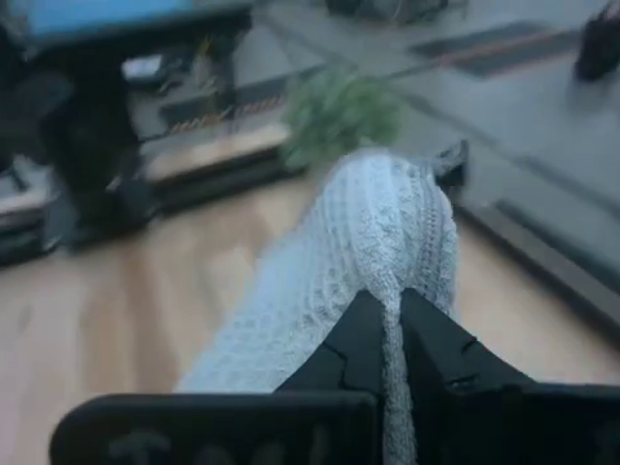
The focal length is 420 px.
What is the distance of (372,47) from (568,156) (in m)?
2.324

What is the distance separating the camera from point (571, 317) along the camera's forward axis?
1.162 ft

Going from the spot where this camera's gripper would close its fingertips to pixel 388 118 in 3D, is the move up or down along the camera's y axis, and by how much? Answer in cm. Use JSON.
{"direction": "up", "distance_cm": 15.0}

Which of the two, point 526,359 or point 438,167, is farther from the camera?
point 438,167

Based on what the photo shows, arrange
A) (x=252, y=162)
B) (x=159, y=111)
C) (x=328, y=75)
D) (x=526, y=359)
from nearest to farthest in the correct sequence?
(x=526, y=359), (x=328, y=75), (x=252, y=162), (x=159, y=111)

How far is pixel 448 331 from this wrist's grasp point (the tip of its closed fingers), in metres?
0.031

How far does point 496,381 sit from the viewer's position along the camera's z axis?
58mm

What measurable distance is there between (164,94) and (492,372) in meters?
3.663

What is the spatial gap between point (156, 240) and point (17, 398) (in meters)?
0.204

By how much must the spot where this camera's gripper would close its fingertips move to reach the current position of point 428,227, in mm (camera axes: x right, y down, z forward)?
(20, -21, 24)

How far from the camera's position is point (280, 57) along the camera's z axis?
3.858m

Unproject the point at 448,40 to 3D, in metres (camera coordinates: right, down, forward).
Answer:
(1.302, -1.797, 3.842)

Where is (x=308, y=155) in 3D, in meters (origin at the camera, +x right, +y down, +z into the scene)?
(-0.001, -0.090, 0.493)

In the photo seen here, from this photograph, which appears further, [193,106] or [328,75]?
[193,106]

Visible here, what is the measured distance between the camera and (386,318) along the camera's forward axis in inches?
3.47

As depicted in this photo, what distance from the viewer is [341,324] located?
0.272 ft

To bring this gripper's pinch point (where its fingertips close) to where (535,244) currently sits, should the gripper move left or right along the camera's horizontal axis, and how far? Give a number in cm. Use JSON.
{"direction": "right", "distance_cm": 21.0}

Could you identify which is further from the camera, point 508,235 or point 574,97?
point 574,97

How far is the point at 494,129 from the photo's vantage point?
98.66 inches

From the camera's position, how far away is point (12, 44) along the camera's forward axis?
388mm

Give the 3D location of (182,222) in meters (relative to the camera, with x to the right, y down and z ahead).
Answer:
(-0.156, -0.012, 0.530)

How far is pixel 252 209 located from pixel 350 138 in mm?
156

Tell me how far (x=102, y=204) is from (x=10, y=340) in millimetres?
165

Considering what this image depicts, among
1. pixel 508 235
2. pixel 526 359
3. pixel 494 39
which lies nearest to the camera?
pixel 526 359

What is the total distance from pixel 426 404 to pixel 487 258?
0.393m

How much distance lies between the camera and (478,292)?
0.390 metres

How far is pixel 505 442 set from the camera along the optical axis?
0.041m
